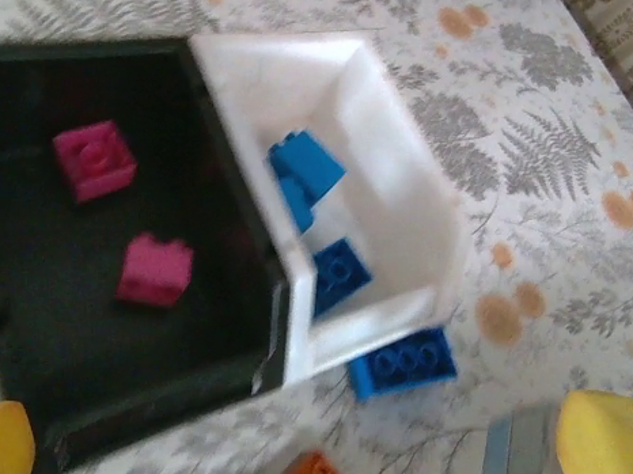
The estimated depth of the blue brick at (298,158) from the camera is 32.4cm.
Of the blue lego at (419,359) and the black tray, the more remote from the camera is the blue lego.
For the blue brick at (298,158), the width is 4.0cm.
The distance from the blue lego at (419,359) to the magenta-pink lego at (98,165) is 21.3cm.
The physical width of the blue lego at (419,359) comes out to 2.7cm.
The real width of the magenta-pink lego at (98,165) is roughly 3.4cm.
